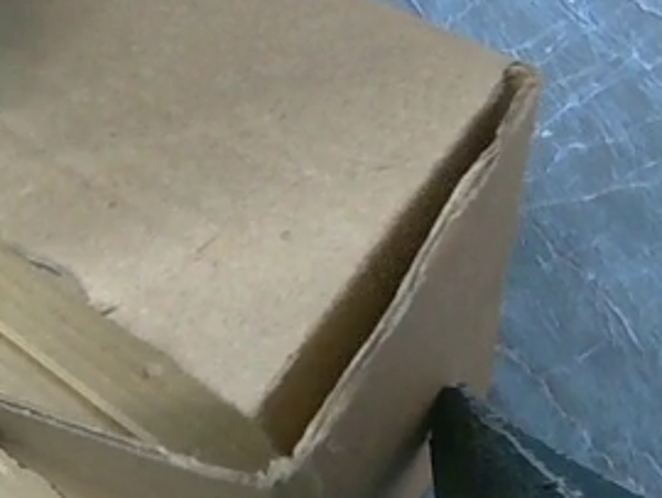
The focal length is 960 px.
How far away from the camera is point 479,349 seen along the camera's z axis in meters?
0.153

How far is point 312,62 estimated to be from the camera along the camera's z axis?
114 mm

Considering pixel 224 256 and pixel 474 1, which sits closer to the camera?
pixel 224 256

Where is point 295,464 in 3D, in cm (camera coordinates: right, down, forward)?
(-0.4, 2.2, 9.7)

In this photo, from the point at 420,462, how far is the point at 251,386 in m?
0.064

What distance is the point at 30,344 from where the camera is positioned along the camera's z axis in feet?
0.641

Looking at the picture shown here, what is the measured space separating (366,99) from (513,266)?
3.71 inches

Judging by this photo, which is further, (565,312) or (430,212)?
(565,312)

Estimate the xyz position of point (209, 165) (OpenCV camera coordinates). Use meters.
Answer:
(-0.014, -0.009, 0.109)

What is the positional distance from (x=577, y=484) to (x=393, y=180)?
3.9 centimetres

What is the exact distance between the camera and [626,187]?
203 millimetres

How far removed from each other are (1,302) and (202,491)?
0.109 metres

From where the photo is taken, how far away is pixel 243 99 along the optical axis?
113 millimetres

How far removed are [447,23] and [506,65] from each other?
12.1cm

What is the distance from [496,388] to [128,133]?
10.0 centimetres

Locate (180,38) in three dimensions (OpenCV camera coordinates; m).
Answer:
(-0.019, -0.026, 0.119)

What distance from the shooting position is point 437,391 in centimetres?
13.9

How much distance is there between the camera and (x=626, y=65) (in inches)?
8.53

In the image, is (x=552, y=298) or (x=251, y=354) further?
(x=552, y=298)

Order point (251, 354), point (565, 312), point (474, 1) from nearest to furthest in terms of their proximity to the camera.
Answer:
point (251, 354)
point (565, 312)
point (474, 1)

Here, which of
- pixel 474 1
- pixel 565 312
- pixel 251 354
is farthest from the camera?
pixel 474 1

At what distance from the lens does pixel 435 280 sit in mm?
112

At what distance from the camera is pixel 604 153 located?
20.7 centimetres
